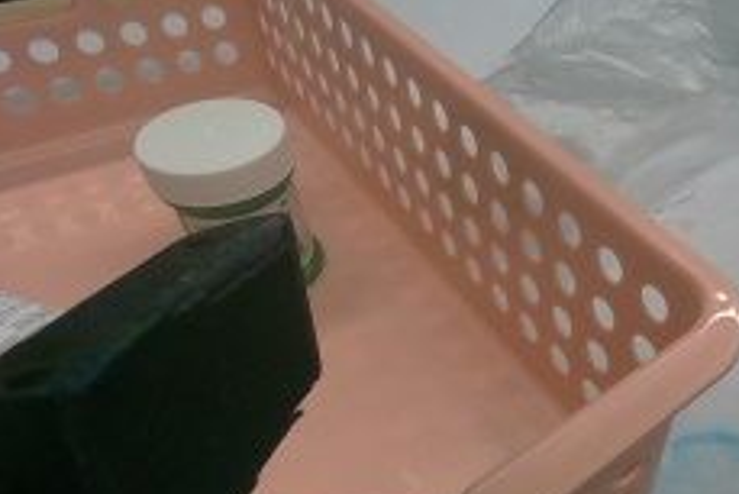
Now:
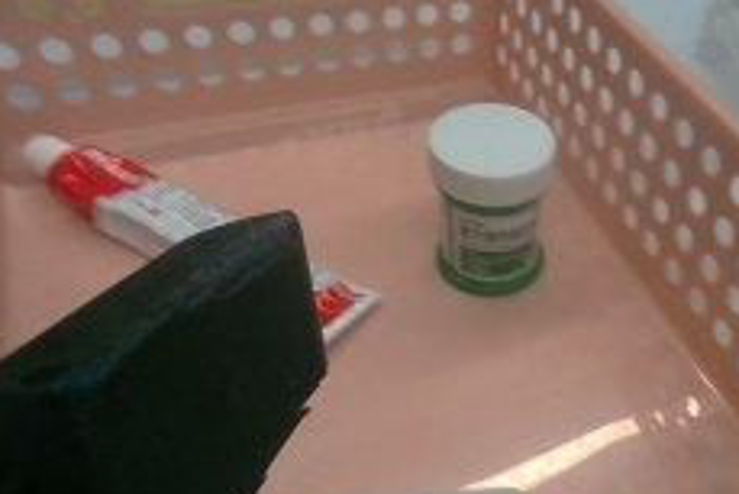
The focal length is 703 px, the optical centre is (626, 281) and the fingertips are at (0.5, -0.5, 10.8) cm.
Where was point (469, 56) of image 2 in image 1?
[240, 64]
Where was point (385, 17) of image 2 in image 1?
[123, 33]
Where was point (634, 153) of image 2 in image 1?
[387, 128]
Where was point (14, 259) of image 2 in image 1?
out of view
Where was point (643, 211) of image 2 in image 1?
[412, 188]
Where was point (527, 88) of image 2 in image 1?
[298, 87]
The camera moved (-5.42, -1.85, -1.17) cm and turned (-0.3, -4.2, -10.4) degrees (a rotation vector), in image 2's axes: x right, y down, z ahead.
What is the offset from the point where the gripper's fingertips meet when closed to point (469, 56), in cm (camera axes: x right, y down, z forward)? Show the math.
Same point in image 1: (240, 64)
Lens distortion: small
With the camera's turn undone = (240, 64) rotated by (0.3, 4.2, 10.4) degrees = (347, 8)
Disparity in x = 347 - 469 = -122 px
Pixels from centre = 347 - 626 = -279 px
Depth = (focal length * move right - pixels from centre * move ahead) / disparity = (703 * (-5.42) - (-279) * (-1.17)) / (-122) = (-3810.26 - 326.43) / (-122) = -4136.69 / (-122) = 33.9 cm
Right of the camera = (x - centre x) * depth / focal length = (469 - 626) * 33.9 / 703 = -7.6 cm
Down from the camera = (y - centre y) * depth / focal length = (56 - 281) * 33.9 / 703 = -10.8 cm
From the fingertips = (right, down, depth) - fingertips = (-7.6, -10.8, 33.9) - (0.5, -0.5, 10.8) = (-8.1, -10.3, 23.1) cm
Between the fingers? no
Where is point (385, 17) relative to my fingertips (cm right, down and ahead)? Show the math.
Same point in image 1: (123, 33)
Lens distortion: small
With the camera's turn undone = (123, 33) rotated by (0.3, 4.2, 10.4) degrees = (246, -38)
Disparity in x = 246 - 385 = -139 px
Pixels from centre = 246 - 626 = -380 px
Depth = (focal length * move right - pixels from centre * move ahead) / disparity = (703 * (-5.42) - (-380) * (-1.17)) / (-139) = (-3810.26 - 444.6) / (-139) = -4254.86 / (-139) = 30.6 cm
Right of the camera ~ -10.6 cm
Down from the camera ~ -11.6 cm
From the fingertips = (right, down, depth) - fingertips = (-10.6, -11.6, 30.6) - (0.5, -0.5, 10.8) = (-11.1, -11.1, 19.8) cm
Between the fingers? no
